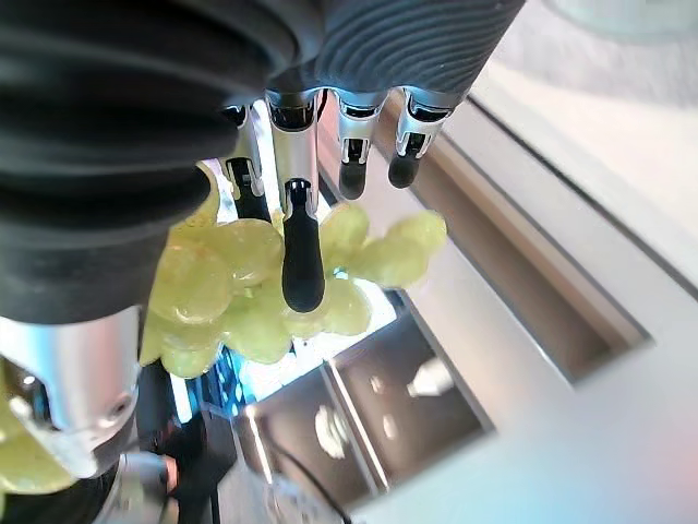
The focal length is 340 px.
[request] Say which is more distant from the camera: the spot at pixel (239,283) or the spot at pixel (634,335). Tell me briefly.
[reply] The spot at pixel (634,335) is the farther one.
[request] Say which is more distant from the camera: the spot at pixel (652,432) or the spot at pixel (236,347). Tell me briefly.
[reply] The spot at pixel (652,432) is the farther one.
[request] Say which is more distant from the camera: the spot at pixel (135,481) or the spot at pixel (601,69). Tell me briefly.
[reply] The spot at pixel (601,69) is the farther one.
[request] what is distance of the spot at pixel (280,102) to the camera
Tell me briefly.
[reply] Its depth is about 3.8 inches.
